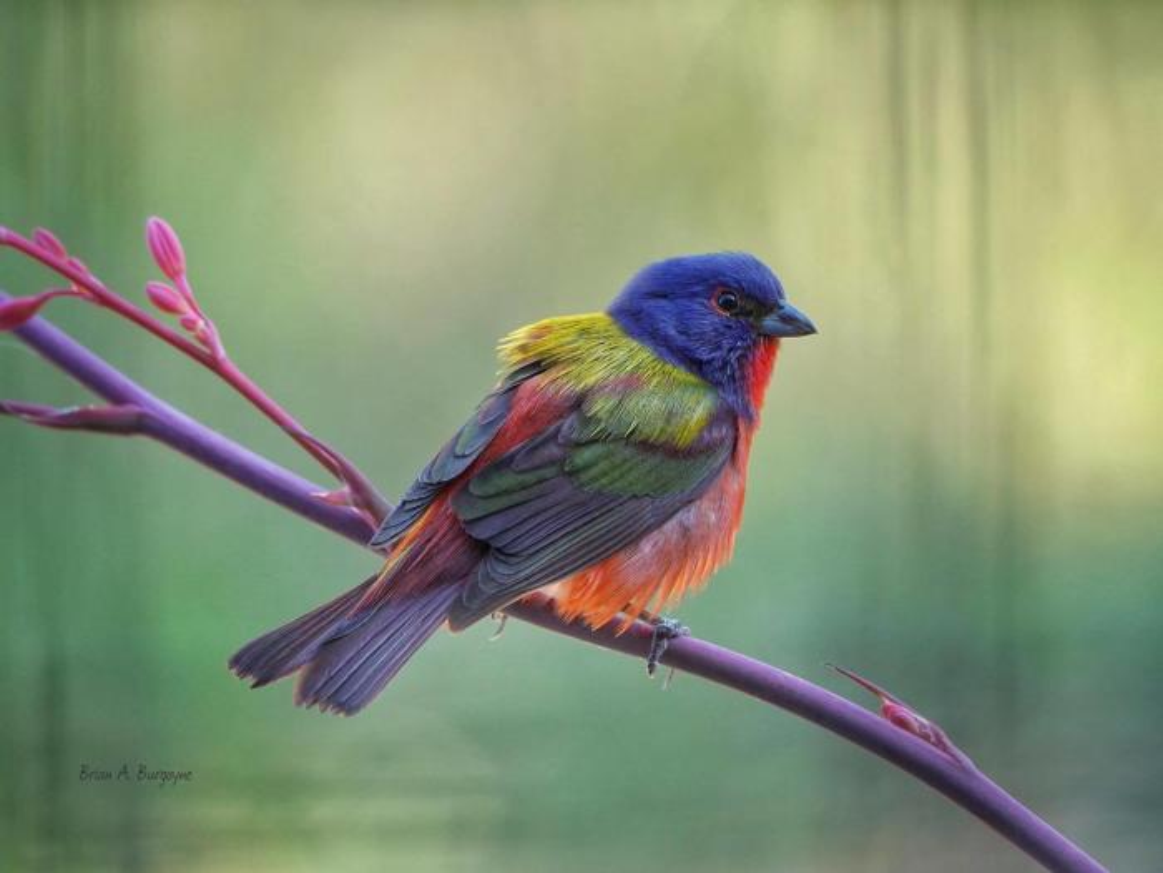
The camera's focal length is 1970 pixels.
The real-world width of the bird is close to 6 cm.
